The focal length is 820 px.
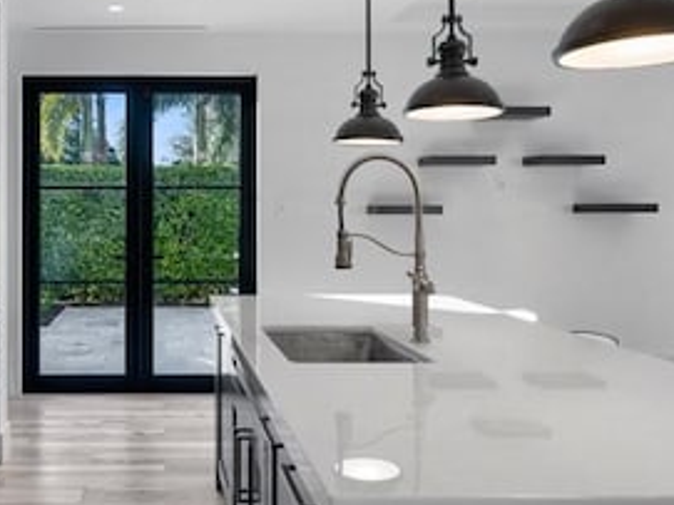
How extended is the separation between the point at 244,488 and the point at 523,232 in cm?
427

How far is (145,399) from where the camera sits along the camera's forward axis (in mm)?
5752

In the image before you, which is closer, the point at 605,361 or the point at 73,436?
the point at 605,361

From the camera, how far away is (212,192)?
5984mm

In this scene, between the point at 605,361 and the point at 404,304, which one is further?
the point at 404,304

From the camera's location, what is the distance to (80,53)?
5.63 metres

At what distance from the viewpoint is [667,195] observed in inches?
264

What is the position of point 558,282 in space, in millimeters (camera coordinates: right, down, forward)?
(1573, 207, 6542)

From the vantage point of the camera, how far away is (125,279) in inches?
230

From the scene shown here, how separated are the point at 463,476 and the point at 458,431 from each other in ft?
0.87

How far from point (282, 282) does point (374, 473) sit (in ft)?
15.7

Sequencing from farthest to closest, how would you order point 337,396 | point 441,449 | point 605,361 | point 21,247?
point 21,247 → point 605,361 → point 337,396 → point 441,449

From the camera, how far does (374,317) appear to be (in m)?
3.32

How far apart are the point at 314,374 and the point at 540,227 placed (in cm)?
472

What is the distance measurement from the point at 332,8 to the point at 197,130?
4.53 ft

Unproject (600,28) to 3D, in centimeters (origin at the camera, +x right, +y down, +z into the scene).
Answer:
(45, -40, 155)

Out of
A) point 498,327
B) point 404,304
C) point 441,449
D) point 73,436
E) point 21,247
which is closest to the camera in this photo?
point 441,449

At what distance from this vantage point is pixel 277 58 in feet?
19.7

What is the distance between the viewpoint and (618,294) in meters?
6.65

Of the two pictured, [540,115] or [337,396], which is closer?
[337,396]

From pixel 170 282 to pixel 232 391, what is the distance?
9.84ft

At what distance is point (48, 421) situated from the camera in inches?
196

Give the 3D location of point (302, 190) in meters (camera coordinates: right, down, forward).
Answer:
(-0.27, -0.46, 6.06)
